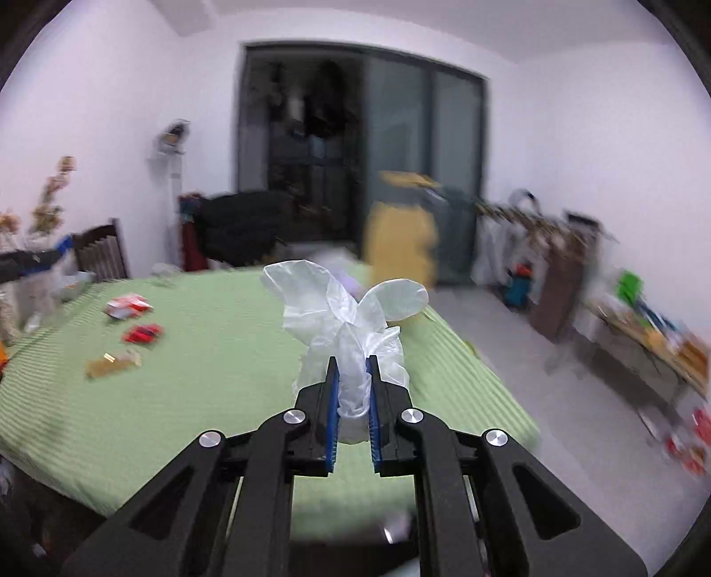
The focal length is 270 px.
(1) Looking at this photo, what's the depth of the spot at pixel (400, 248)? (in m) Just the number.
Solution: 0.521
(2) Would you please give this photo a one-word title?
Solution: Gripped
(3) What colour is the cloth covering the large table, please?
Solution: Light green
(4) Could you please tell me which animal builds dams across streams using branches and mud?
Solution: The beaver
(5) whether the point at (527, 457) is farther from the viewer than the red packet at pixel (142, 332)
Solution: no
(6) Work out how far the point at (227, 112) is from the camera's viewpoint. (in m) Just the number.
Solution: 1.600
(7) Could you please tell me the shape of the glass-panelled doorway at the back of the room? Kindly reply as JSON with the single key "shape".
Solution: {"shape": "rectangular"}
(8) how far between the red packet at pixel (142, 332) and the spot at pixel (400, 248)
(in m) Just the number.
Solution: 0.572
